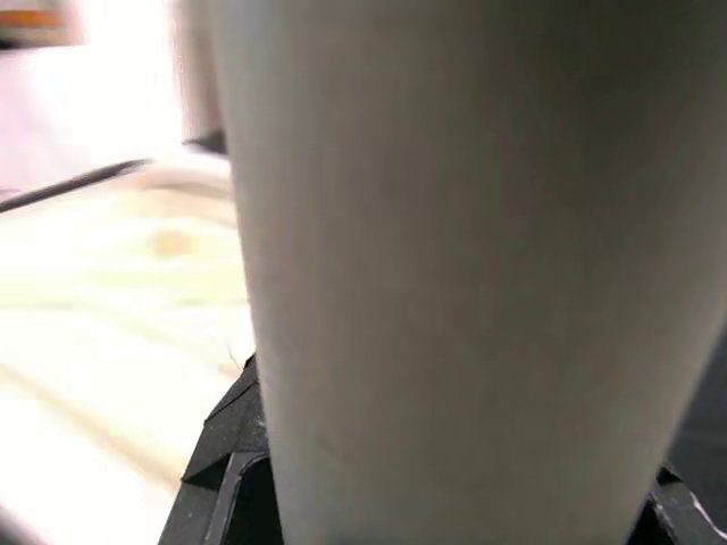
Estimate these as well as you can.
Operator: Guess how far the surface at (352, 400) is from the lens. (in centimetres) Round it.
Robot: Maybe 5 centimetres.
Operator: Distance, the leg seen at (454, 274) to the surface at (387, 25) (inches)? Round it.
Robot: 1 inch or so.
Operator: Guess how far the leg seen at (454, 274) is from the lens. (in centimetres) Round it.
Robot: Somewhere near 5 centimetres.
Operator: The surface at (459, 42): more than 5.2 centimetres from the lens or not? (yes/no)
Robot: no
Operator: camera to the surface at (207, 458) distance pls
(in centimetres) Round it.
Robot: 6 centimetres or so.
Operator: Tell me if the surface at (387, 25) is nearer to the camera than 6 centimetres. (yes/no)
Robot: yes
